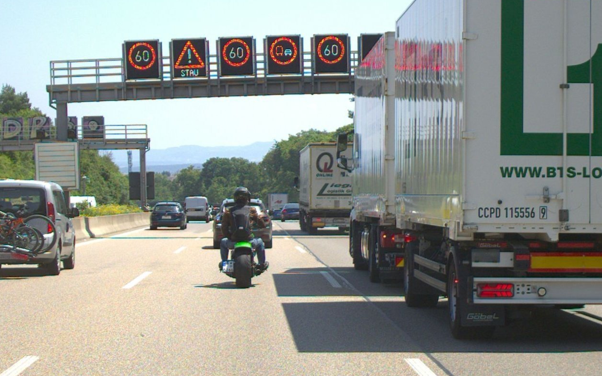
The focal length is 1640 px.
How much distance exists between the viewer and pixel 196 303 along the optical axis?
2225cm

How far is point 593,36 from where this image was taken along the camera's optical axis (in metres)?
15.6

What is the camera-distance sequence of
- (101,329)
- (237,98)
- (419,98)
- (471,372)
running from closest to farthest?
(471,372) < (101,329) < (419,98) < (237,98)

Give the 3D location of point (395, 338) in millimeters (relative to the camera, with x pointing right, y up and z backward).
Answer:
(972, -1538, -16898)

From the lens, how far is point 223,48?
66.1 metres

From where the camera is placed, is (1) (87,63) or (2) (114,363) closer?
(2) (114,363)

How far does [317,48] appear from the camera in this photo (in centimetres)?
6623

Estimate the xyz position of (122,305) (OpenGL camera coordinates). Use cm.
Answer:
(-232, -152, -2136)

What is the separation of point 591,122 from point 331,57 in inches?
2002

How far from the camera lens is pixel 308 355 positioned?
15.2 m

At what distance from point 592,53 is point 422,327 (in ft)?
13.9

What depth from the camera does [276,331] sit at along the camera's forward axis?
17.9m

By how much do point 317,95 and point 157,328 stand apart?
161ft

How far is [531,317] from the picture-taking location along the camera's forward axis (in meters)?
16.3

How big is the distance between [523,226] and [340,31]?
169 ft

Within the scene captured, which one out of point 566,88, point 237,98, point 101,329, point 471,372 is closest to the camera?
point 471,372

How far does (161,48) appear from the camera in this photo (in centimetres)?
6641

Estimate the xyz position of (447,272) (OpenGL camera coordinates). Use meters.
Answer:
(1.88, -1.08, -21.15)

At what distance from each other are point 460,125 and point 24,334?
5.12 m

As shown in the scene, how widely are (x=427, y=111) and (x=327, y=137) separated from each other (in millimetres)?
49374

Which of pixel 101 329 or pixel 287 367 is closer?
pixel 287 367

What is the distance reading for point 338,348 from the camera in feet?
52.1

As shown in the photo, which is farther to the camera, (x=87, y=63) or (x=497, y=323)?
(x=87, y=63)
